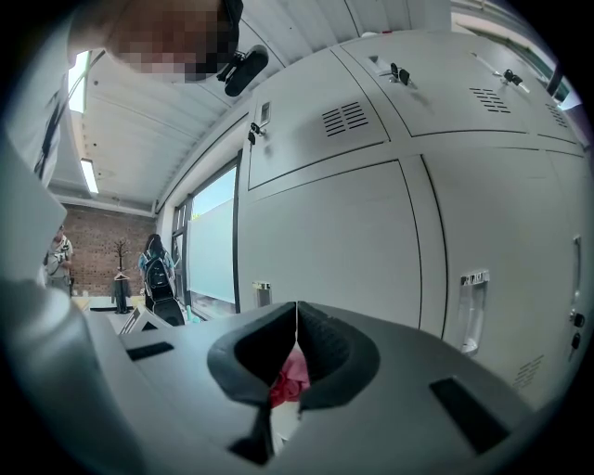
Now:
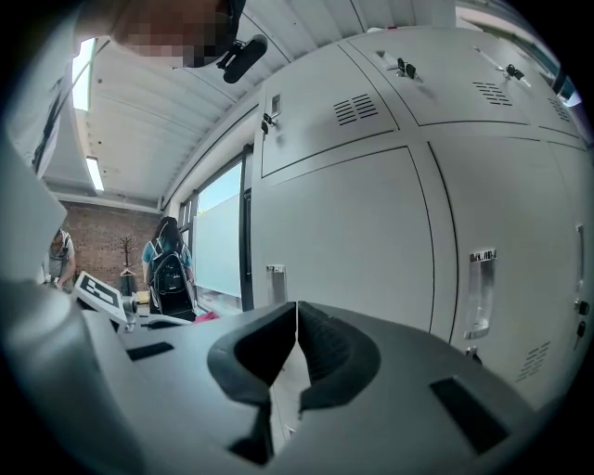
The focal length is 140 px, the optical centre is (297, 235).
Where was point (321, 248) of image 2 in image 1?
[307, 266]
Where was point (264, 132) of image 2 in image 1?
[251, 142]
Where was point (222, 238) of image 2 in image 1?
[216, 244]
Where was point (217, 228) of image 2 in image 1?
[211, 233]
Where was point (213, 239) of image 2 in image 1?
[206, 244]
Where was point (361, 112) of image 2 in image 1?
[350, 122]
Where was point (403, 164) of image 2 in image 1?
[393, 179]
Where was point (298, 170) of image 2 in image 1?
[285, 183]
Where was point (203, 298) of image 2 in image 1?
[198, 303]
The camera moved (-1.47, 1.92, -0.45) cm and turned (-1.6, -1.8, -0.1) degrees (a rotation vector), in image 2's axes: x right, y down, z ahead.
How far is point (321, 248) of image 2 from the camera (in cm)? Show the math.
Same point in image 1: (307, 266)
Lens distortion: small
With the camera's turn undone = (307, 266) rotated by (1.6, 1.8, 0.1) degrees = (311, 262)
Shift in y = 262 - 248 = 14 px
Pixels from centre = 262 - 235 = 27 px
Depth = (focal length * move down - pixels from centre * move ahead) / shift = (140 * 1.92 - 27 * (-0.45)) / 14 = (268.8 - (-12.15)) / 14 = 280.95 / 14 = 20.1 cm
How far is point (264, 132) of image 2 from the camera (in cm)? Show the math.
Same point in image 1: (251, 142)
Lens distortion: too large to triangulate
Depth by eye: about 25.1 cm
